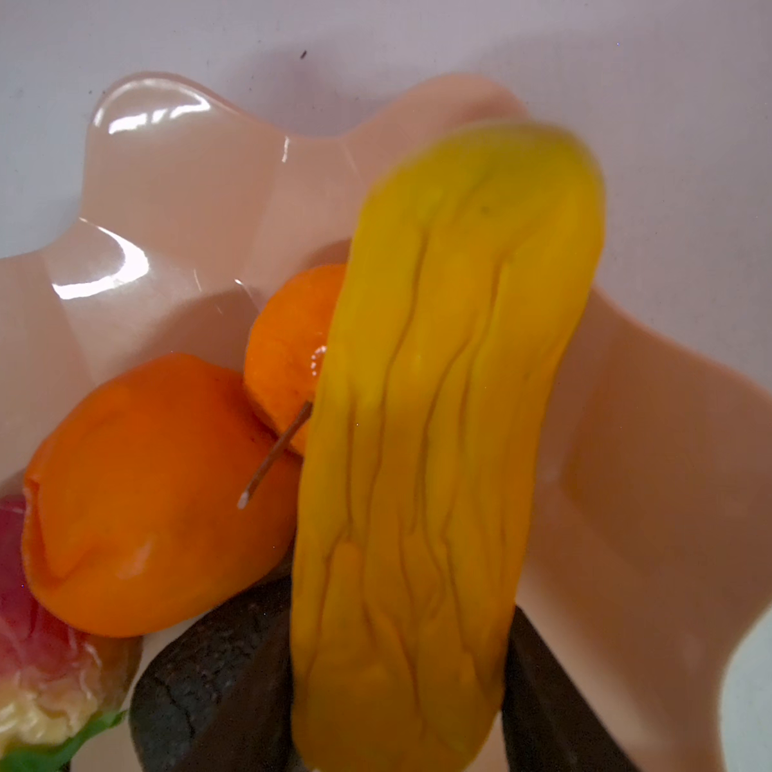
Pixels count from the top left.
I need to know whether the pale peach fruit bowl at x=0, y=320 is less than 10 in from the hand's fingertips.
Yes
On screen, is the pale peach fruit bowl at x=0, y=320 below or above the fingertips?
In the camera image, the pale peach fruit bowl at x=0, y=320 is above the fingertips.
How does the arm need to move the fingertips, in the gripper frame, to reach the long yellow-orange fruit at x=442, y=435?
Along the gripper's own axes, the long yellow-orange fruit at x=442, y=435 is offset from the fingertips by 0.4 in right, 1.9 in up and 0.1 in back.
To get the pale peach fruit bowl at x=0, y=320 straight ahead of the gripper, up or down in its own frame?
In gripper coordinates, pointing straight at the pale peach fruit bowl at x=0, y=320 requires the gripper to move up.
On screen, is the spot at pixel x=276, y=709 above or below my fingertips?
The spot at pixel x=276, y=709 appears below the fingertips in the photo.
